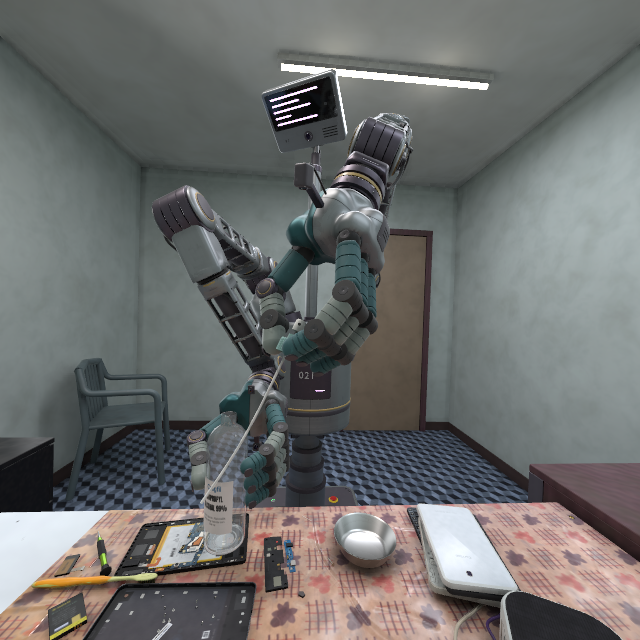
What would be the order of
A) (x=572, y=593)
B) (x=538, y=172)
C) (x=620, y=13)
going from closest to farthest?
(x=572, y=593)
(x=620, y=13)
(x=538, y=172)

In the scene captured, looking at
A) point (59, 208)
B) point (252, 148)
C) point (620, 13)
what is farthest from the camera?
point (252, 148)

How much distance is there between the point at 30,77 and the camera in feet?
5.40

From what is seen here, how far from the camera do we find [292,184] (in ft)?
9.51

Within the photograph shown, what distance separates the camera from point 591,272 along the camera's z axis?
1611 millimetres

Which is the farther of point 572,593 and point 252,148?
point 252,148

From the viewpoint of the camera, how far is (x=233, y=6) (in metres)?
1.30

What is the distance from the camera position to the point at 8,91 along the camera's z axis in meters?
1.53

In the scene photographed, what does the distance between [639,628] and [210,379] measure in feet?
9.62

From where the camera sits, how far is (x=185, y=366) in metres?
2.86

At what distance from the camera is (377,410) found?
9.753ft

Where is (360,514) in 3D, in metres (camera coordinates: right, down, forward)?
(0.084, 0.404, 0.588)

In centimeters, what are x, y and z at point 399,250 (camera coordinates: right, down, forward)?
(83.0, -72.6, 295.7)

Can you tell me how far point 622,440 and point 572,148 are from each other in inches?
66.86

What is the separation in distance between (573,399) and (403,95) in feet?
7.01

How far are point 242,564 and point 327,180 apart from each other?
10.080 ft

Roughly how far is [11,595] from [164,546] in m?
0.20

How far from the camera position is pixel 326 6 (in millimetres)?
1286

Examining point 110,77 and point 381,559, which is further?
point 110,77

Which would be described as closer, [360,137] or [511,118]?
[360,137]

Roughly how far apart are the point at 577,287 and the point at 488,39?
55.88 inches

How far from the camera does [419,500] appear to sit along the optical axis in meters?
1.86

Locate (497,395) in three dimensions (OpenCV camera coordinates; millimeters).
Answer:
(1464, 623, 2335)
